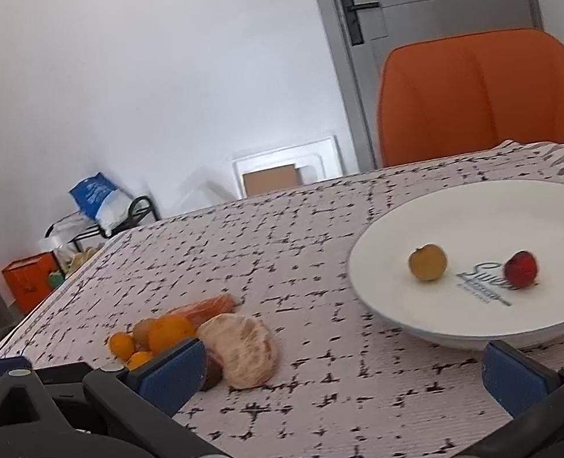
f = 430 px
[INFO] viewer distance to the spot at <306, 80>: 5.6 ft
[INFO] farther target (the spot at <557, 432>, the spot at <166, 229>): the spot at <166, 229>
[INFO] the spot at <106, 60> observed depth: 5.9 ft
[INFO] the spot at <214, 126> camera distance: 6.1 ft
